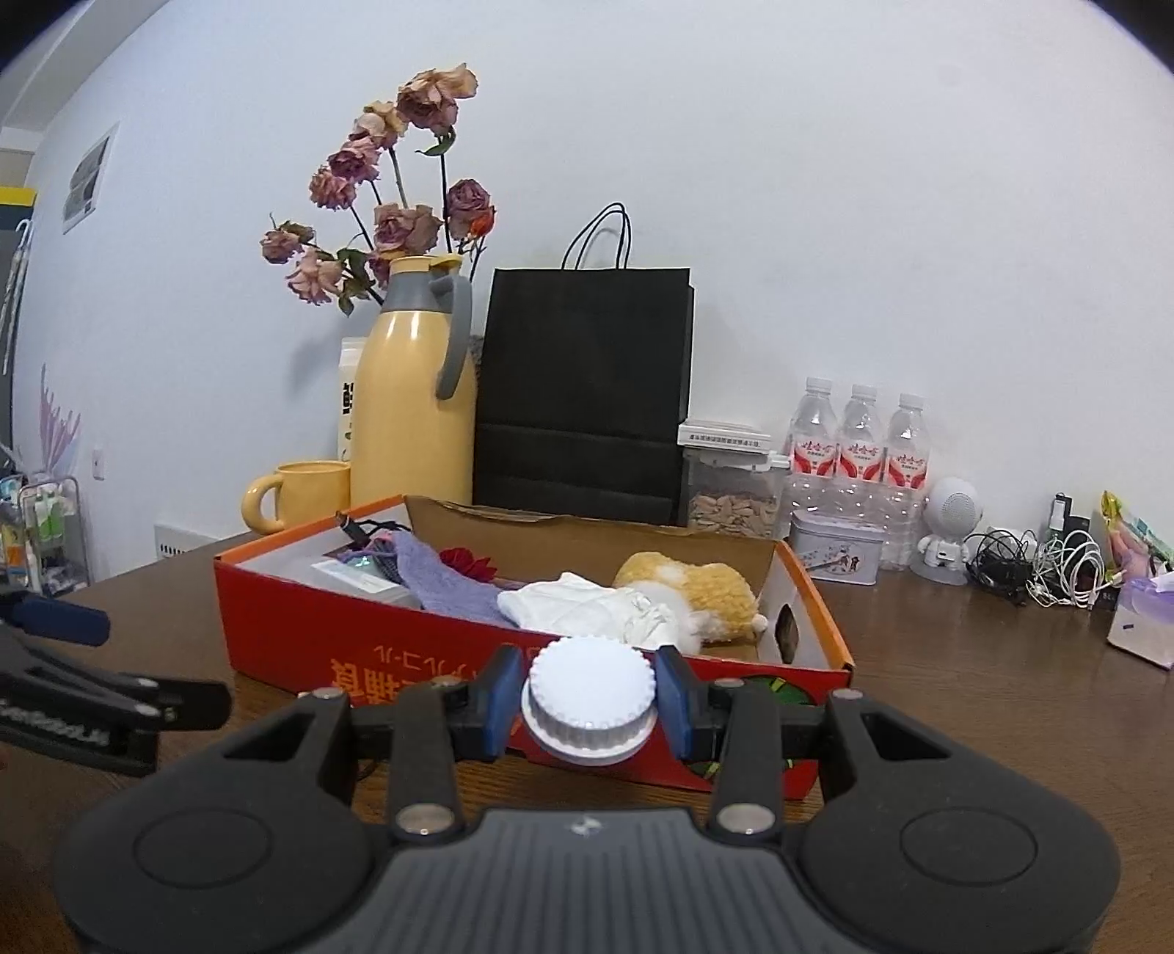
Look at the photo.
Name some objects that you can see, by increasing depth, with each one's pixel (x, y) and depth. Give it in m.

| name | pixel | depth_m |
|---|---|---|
| red cardboard box | [284, 627] | 0.247 |
| white cloth | [572, 605] | 0.295 |
| purple cloth | [440, 589] | 0.314 |
| yellow plush toy | [717, 603] | 0.357 |
| dried pink rose | [427, 101] | 0.396 |
| dried pink rose | [356, 160] | 0.478 |
| dried pink rose | [381, 120] | 0.498 |
| yellow thermos jug | [414, 393] | 0.517 |
| dried pink rose | [467, 201] | 0.528 |
| yellow mug | [307, 491] | 0.538 |
| dried pink rose | [415, 231] | 0.539 |
| dried pink rose | [313, 278] | 0.548 |
| dried pink rose | [326, 189] | 0.556 |
| clear plastic bottle | [861, 448] | 0.605 |
| dried pink rose | [277, 246] | 0.605 |
| black paper bag | [583, 379] | 0.618 |

